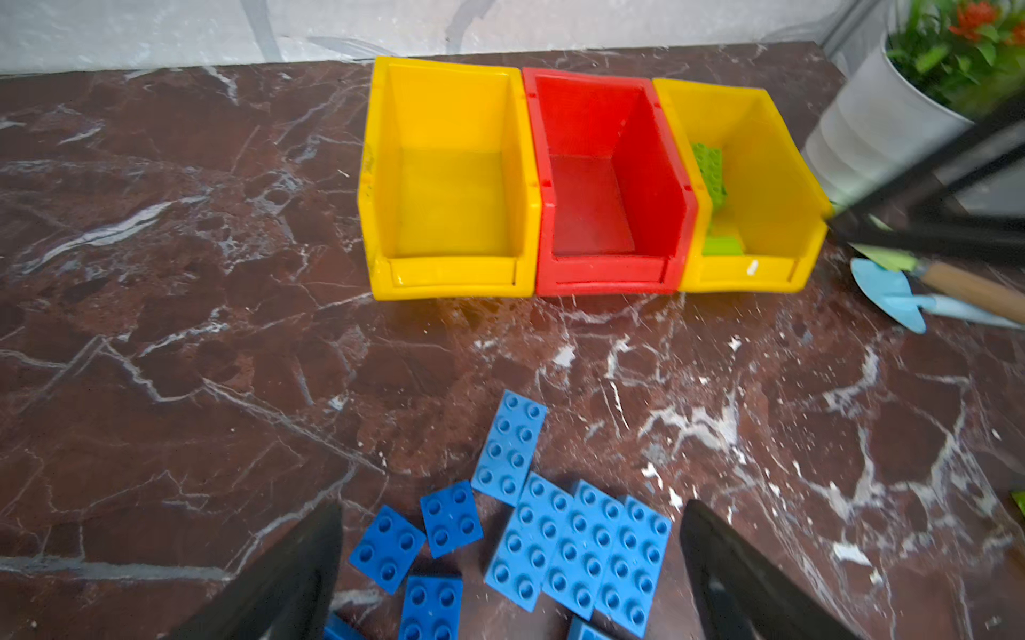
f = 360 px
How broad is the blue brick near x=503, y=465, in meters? Looks like 0.032 m.
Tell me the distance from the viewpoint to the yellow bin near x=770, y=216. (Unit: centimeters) Roughly 33.6 cm from the viewpoint.
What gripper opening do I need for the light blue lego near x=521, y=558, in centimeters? 3.2 cm wide.
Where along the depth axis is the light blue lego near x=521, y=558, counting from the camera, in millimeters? Roughly 217 mm.
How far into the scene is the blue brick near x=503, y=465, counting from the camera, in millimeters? Somewhere near 237 mm.
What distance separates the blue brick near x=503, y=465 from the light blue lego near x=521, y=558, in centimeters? The distance is about 5.1 cm.
